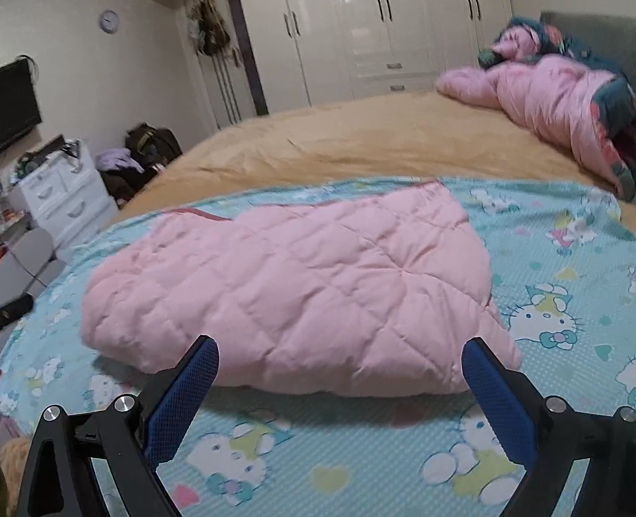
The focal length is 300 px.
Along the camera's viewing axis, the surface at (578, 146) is 49.1cm out.
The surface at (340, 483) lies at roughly 21.0cm from the camera.
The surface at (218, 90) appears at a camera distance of 284.3cm.
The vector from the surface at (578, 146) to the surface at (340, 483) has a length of 82.7cm.
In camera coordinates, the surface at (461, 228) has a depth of 30.6cm.
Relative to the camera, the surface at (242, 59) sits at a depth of 235.4cm.
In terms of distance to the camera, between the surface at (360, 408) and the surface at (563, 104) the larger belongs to the surface at (563, 104).
